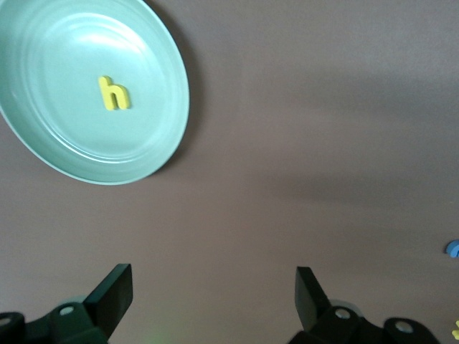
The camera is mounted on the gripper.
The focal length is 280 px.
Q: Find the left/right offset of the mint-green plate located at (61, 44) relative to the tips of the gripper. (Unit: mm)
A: left: 159 millimetres
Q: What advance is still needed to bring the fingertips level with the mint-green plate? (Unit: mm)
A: about 124 millimetres
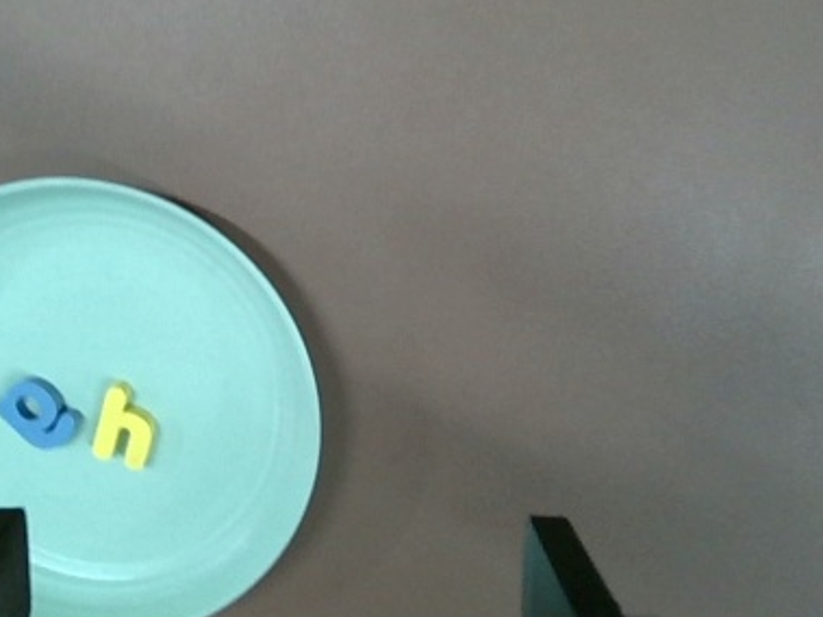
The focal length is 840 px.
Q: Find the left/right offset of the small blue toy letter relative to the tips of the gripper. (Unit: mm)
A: left: 121 millimetres
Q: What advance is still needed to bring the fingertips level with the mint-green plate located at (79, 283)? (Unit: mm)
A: about 195 millimetres
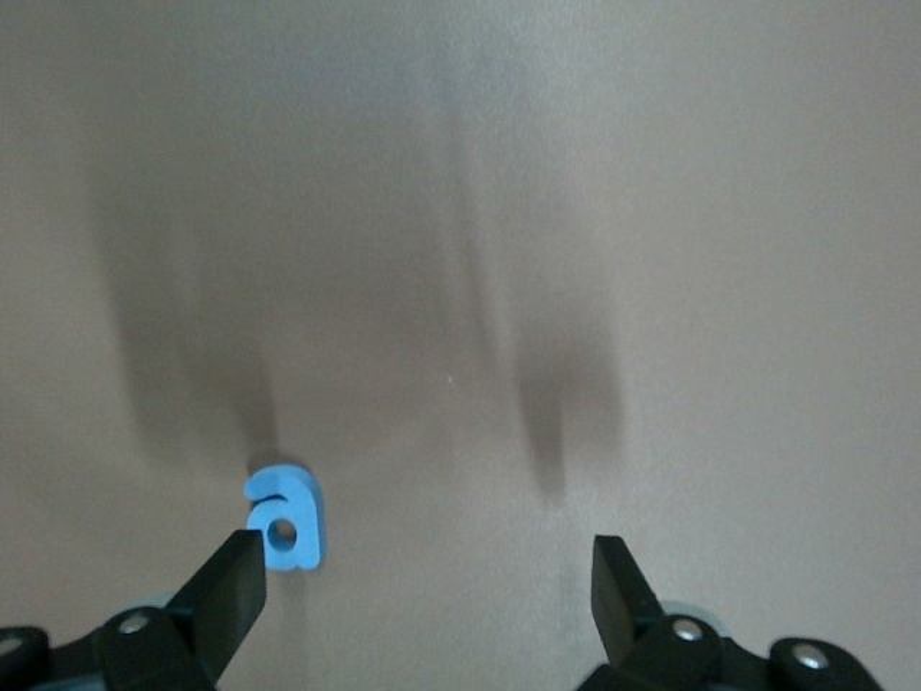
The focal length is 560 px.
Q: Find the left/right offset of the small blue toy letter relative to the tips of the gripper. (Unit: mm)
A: left: 48 millimetres
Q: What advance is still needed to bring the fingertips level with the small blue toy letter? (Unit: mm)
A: about 17 millimetres
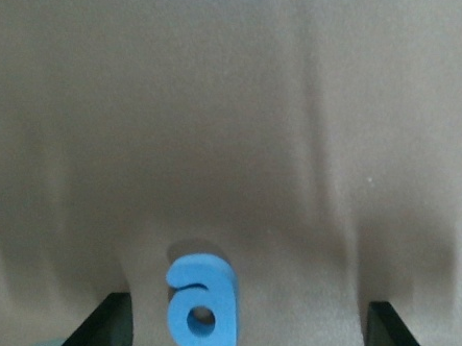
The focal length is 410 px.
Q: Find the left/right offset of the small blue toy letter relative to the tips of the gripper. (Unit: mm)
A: left: 13 millimetres
